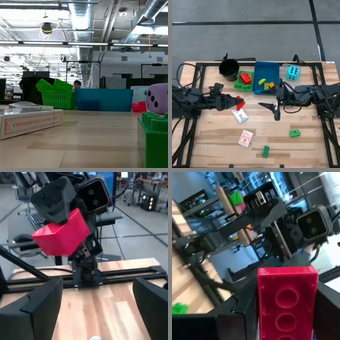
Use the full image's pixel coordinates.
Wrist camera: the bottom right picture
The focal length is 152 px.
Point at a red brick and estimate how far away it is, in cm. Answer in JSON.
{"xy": [286, 302], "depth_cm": 8.2}
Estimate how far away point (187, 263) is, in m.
0.619
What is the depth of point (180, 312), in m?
0.469
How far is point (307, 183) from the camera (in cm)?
434.4
